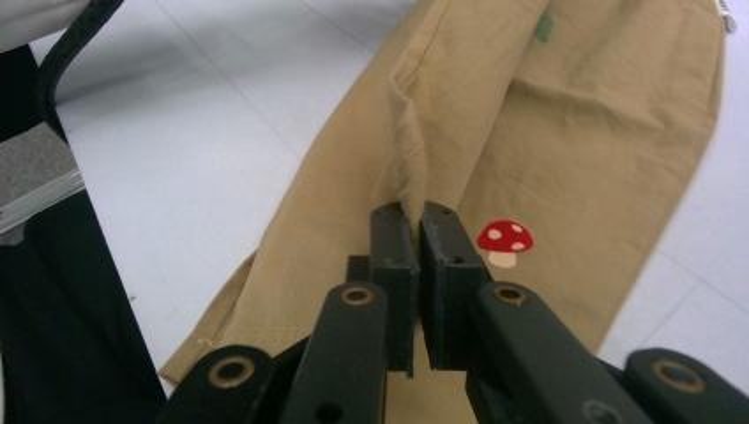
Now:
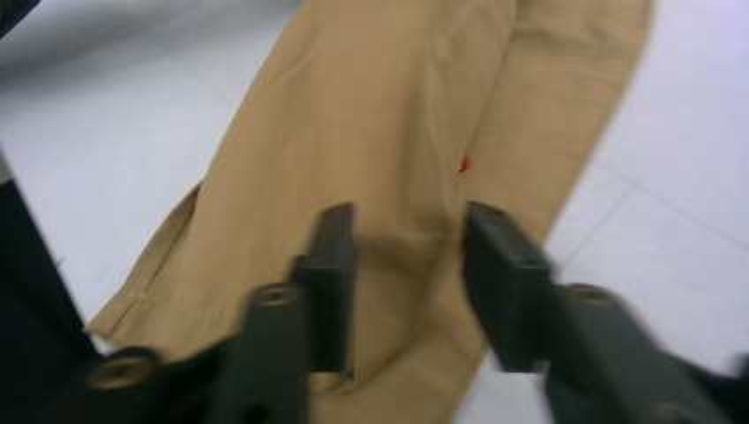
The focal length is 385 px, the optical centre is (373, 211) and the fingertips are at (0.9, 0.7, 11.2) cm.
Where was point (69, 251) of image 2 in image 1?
[141, 288]
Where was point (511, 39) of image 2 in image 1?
[576, 114]
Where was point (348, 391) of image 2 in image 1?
out of view
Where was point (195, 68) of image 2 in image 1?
[263, 113]
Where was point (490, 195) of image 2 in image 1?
[553, 279]
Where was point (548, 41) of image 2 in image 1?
[612, 120]
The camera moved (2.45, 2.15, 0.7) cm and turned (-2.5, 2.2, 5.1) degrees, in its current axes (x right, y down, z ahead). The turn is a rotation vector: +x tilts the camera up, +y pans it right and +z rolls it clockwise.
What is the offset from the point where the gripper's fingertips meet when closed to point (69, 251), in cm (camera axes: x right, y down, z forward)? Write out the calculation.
In image 1: (141, 288)
Lens distortion: small
With the camera's turn undone = (141, 288) rotated by (2.5, -2.2, -5.1) degrees = (130, 294)
Shift in x = 130 - 69 = 61 px
Pixels from centre = 130 - 373 = -243 px
Depth = (focal length * move right - pixels from centre * move ahead) / shift = (385 * 2.45 - (-243) * 0.7) / 61 = (943.25 - (-170.1)) / 61 = 1113.35 / 61 = 18.3 cm
Right of the camera = (x - centre x) * depth / focal length = (69 - 373) * 18.3 / 385 = -14.4 cm
Down from the camera = (y - centre y) * depth / focal length = (251 - 211) * 18.3 / 385 = 1.9 cm
From the fingertips = (right, down, depth) - fingertips = (-14.4, 1.9, 18.3) - (0.9, 0.7, 11.2) = (-15.3, 1.2, 7.1) cm
Between the fingers? no
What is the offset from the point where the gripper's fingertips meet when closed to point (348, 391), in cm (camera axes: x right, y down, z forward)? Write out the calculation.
In image 1: out of view, so can't triangulate
Depth ≈ 11.7 cm
Right of the camera = (x - centre x) * depth / focal length = (348 - 373) * 11.7 / 385 = -0.8 cm
Down from the camera = (y - centre y) * depth / focal length = (391 - 211) * 11.7 / 385 = 5.5 cm
From the fingertips = (right, down, depth) - fingertips = (-0.8, 5.5, 11.7) - (0.9, 0.7, 11.2) = (-1.7, 4.8, 0.5) cm
Between the fingers? no
